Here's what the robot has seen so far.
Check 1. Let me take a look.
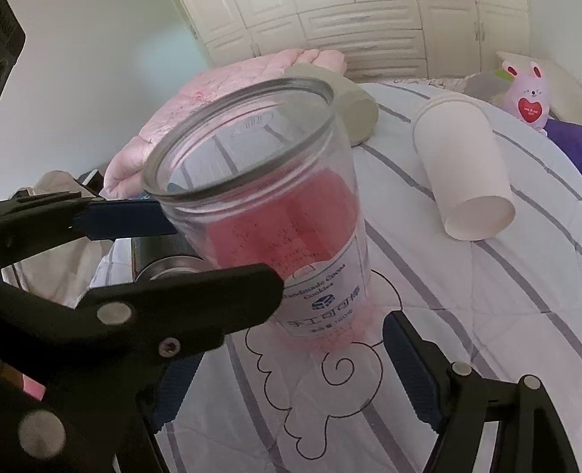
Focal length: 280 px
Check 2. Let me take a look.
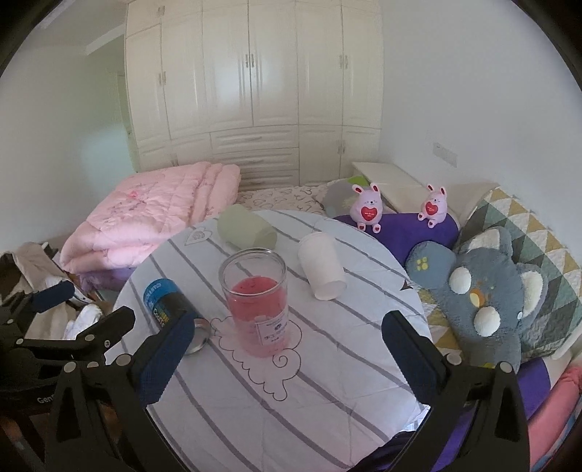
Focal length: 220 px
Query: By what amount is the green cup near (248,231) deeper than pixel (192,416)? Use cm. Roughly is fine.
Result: Roughly 21 centimetres.
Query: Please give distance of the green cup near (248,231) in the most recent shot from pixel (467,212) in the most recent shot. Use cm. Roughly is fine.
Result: It comes to 92 centimetres.
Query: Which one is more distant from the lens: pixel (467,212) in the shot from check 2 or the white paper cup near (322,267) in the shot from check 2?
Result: Pixel (467,212) in the shot from check 2 is further.
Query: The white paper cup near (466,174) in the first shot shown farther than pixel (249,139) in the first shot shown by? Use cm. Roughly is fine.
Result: Depth difference is 4 centimetres.
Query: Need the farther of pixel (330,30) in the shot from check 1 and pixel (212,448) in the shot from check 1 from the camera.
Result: Pixel (330,30) in the shot from check 1 is further.
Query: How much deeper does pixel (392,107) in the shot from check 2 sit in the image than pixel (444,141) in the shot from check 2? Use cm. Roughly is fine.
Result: Roughly 49 centimetres.
